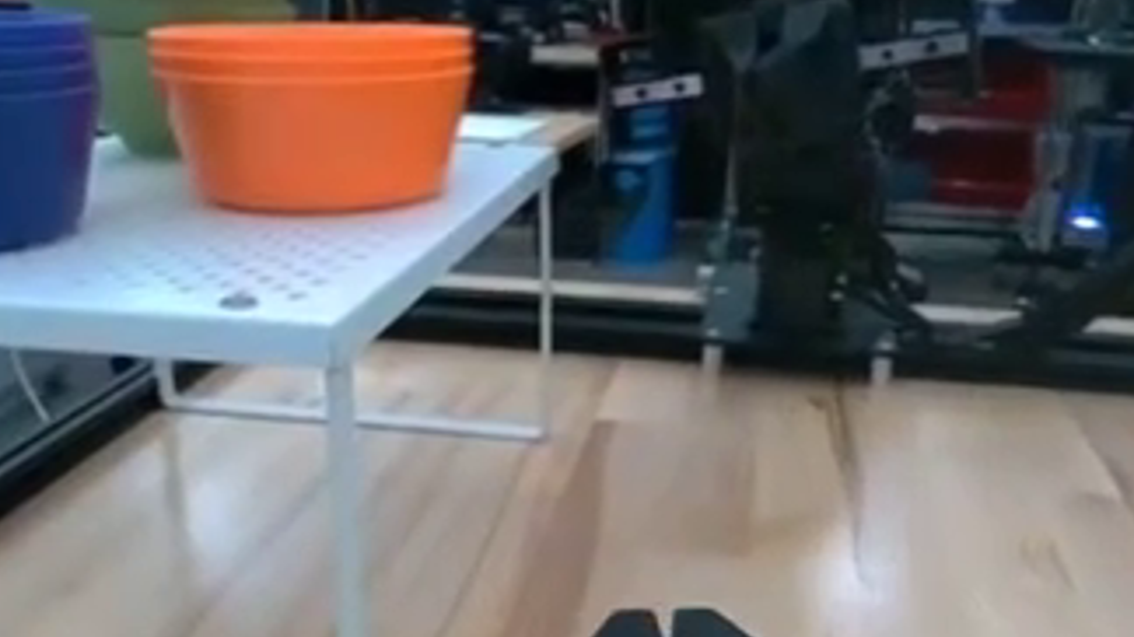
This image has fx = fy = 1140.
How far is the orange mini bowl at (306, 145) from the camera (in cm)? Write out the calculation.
Actual span ≈ 9.7 cm
Edge pixels: (181, 142), (453, 139)
Span in the image = √((453 − 181)² + (142 − 139)²) = 272 px
Distance = focal length × actual span / span in the image = 1140 × 9.7 / 272 = 40.7 cm
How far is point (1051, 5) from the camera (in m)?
3.690
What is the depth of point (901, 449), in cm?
61.9
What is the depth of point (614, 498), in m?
0.554
